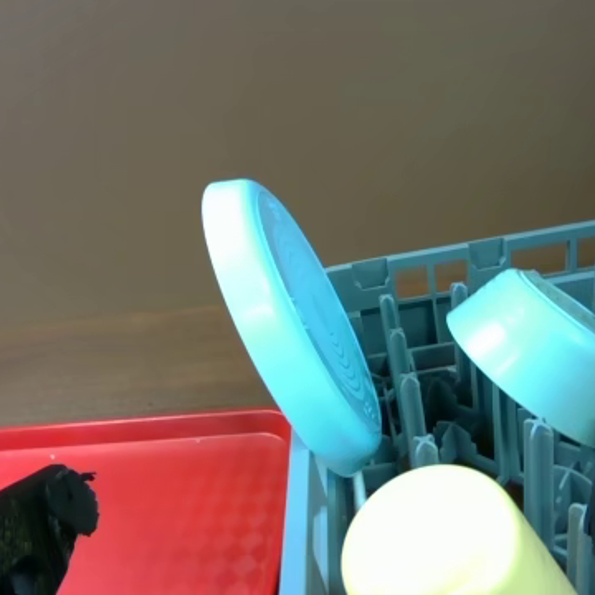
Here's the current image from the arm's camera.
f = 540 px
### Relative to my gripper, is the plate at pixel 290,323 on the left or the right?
Left.

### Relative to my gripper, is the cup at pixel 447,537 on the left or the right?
Right.

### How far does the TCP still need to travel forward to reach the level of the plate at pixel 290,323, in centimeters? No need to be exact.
10 cm.

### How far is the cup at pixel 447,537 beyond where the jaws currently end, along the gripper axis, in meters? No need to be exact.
0.04 m.

